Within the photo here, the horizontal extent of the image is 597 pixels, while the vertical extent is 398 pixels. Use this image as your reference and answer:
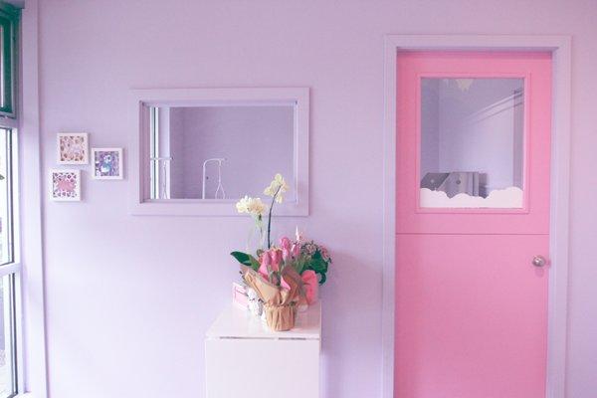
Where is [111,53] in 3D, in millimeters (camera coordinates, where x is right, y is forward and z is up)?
(-1027, 2281, 803)

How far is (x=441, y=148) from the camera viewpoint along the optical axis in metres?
2.28

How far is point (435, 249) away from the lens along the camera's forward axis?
7.43ft

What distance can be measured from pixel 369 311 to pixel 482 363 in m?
0.68

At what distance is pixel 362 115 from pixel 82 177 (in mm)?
1585

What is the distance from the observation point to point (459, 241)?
2256 mm

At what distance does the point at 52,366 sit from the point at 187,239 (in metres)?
1.06

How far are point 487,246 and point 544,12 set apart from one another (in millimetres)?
1272

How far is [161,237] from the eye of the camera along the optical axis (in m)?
2.28

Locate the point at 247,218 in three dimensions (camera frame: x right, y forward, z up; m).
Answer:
(-0.28, 2.26, -0.11)

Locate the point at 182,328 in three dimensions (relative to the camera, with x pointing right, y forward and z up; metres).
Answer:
(-0.64, 2.28, -0.72)

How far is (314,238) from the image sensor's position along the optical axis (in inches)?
87.9

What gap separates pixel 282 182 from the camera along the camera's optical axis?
81.4 inches

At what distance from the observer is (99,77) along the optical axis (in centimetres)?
229

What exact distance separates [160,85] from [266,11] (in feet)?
2.28

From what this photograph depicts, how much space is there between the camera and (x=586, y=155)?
86.4 inches

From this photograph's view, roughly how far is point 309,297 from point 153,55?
1.54 meters

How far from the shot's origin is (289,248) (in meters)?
1.86
